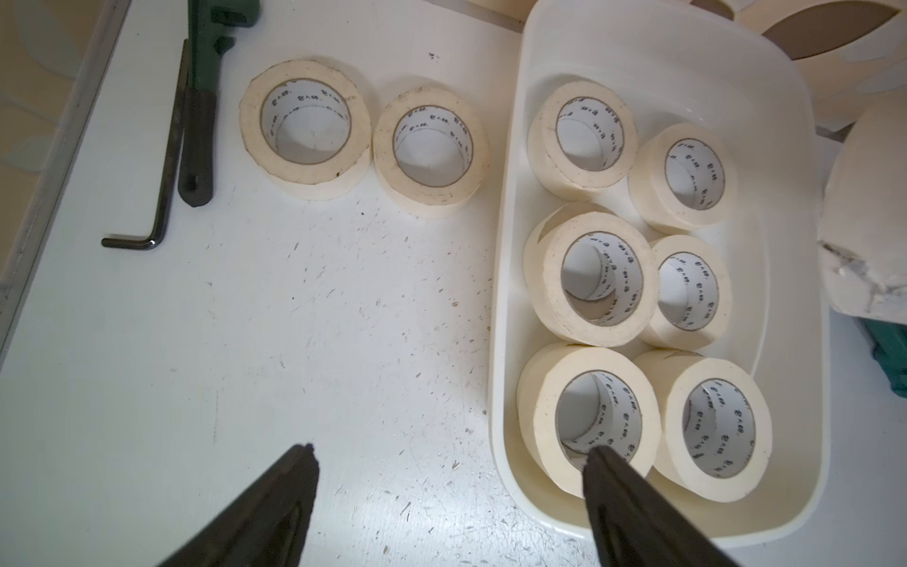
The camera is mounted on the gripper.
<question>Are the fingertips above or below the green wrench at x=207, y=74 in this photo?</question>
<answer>below</answer>
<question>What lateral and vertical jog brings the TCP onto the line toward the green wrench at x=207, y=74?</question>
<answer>left 23.8 cm, then up 11.9 cm</answer>
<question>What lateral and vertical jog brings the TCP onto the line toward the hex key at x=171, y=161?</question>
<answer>left 26.6 cm, then up 4.9 cm</answer>
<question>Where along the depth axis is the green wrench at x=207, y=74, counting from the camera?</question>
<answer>~30.7 cm</answer>
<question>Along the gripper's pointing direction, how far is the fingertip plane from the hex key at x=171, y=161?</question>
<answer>~25.4 cm</answer>
